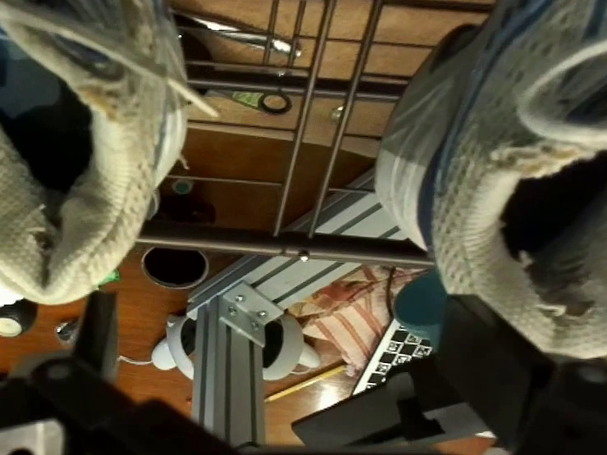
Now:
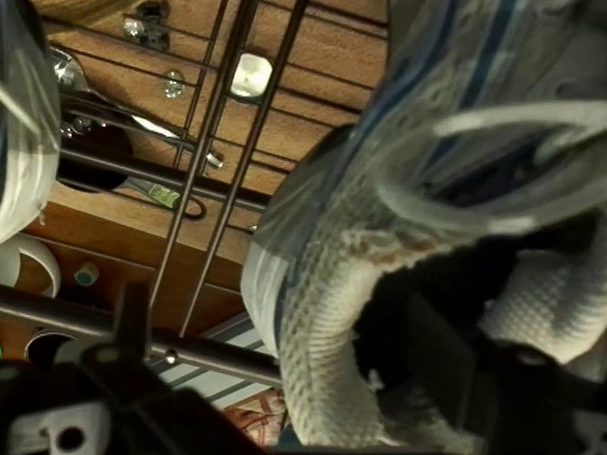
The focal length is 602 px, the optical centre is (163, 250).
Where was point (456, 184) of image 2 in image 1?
[593, 98]
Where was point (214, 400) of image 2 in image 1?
[317, 279]
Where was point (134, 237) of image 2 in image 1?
[220, 140]
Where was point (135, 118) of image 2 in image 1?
[209, 25]
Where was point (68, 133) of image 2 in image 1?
hidden
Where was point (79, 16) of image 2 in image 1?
out of view
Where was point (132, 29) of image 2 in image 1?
out of view
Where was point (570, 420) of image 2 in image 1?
on the gripper
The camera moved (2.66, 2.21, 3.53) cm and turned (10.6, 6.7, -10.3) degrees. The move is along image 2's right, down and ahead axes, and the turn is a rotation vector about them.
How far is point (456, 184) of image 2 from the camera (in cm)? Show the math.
Match in image 1: (593, 98)
Lens distortion: small
Corrected for the turn = (593, 98) rotated by (-10.6, -6.7, 10.3) degrees = (497, 284)
Shift in y = 284 - 184 = 100 px
Pixels from centre = 284 - 250 = 34 px
Depth = (focal length × move down - pixels from centre × move ahead) / shift = (602 × 2.21 - 34 × 3.53) / 100 = (1330.42 - 120.02) / 100 = 1210.4 / 100 = 12.1 cm
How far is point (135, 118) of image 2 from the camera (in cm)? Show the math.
Match in image 1: (209, 25)
Lens distortion: small
Corrected for the turn = (209, 25) rotated by (-10.6, -6.7, 10.3) degrees = (166, 150)
Shift in y = 150 - 118 = 32 px
Pixels from centre = 150 - 250 = -100 px
Depth = (focal length × move down - pixels from centre × move ahead) / shift = (602 × 2.21 - (-100) × 3.53) / 32 = (1330.42 - (-353)) / 32 = 1683.42 / 32 = 52.6 cm
